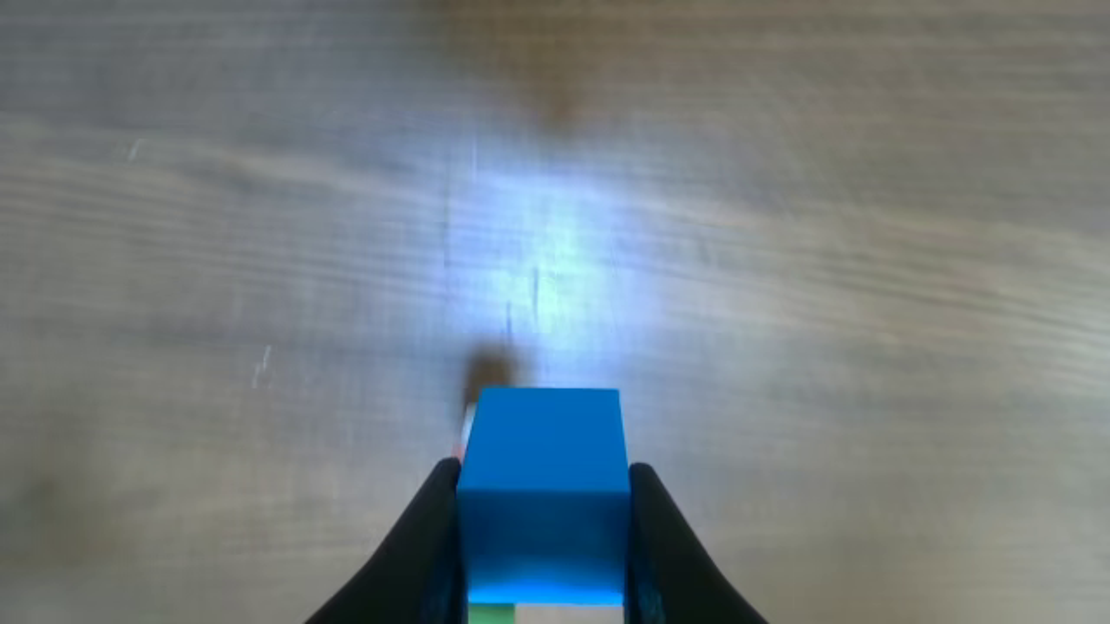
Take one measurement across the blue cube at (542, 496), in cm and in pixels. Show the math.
Real size: about 2.4 cm
Opposite edges: (458, 496), (628, 496)
Size in the image = 628 - 458 = 170 px
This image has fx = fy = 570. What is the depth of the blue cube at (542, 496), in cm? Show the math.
Depth = focal length * real size / size in the image = 570 * 2.4 / 170 = 8.0 cm
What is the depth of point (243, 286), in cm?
22.2
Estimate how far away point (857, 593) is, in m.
0.304
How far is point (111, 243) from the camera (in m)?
0.214
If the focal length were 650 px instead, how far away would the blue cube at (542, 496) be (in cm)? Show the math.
Depth = focal length * real size / size in the image = 650 * 2.4 / 170 = 9.2 cm
